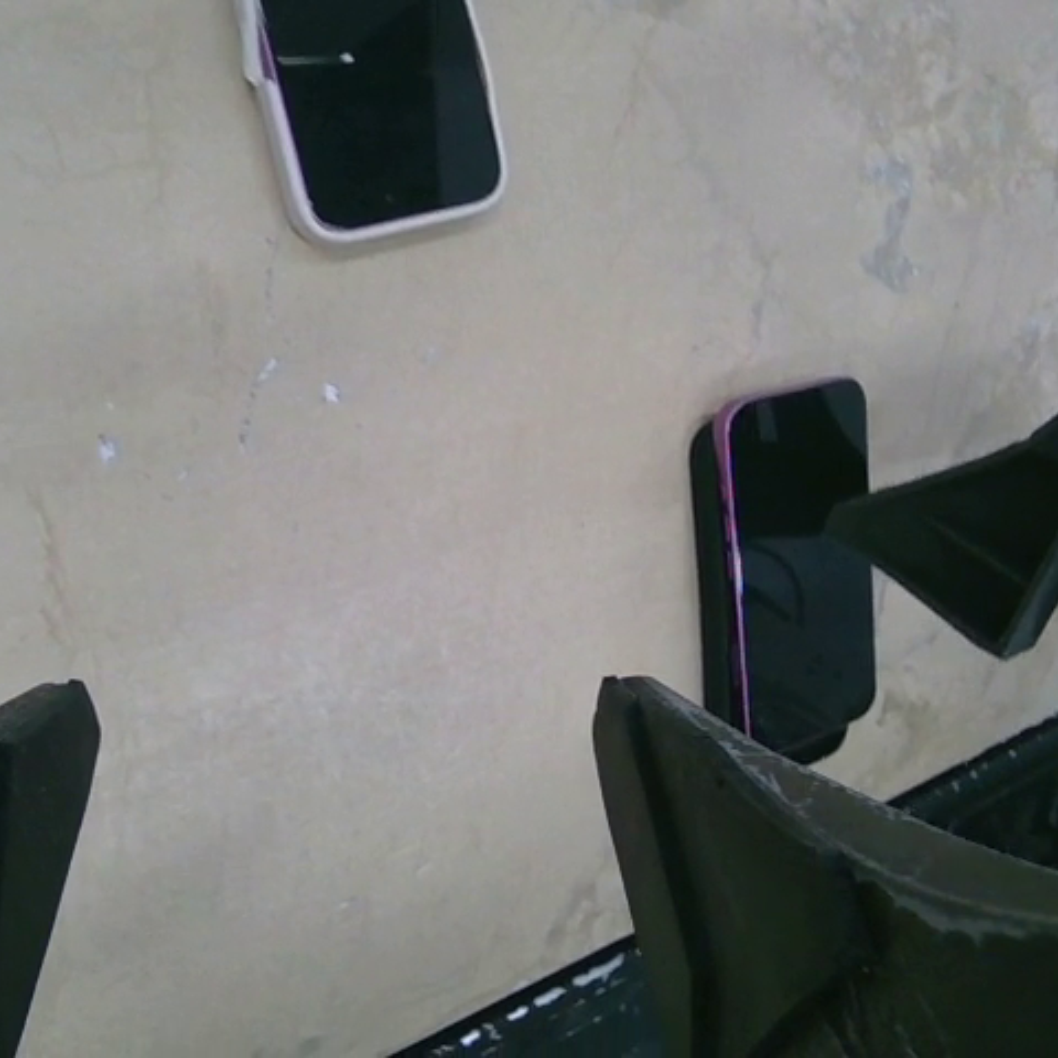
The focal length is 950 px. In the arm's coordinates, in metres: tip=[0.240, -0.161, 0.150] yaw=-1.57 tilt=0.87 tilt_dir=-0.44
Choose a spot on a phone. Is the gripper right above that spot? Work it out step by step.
Phone: pixel (366, 67)
Going straight down, the gripper lands at: (144, 590)
Gap right in the picture ~ 0.062 m
Gap up in the picture ~ 0.154 m
Picture right, in the arm's axes = (cos(yaw), sin(yaw)) = (cos(-1.57), sin(-1.57)) = (0.001, -1.000)
Picture up, in the arm's axes = (-sin(yaw), cos(yaw)) = (1.000, 0.001)
Move = gap right * picture right + gap up * picture up = 0.062 * (0.001, -1.000) + 0.154 * (1.000, 0.001) = (0.154, -0.062) m
New position = tip + move = (0.240, -0.161) + (0.154, -0.062) = (0.394, -0.223) m
Distance to move = sqrt(0.154**2 + (-0.062)**2) = 0.166 m
Lined up (within 0.02 m)? 0.166 >= 0.02, so no
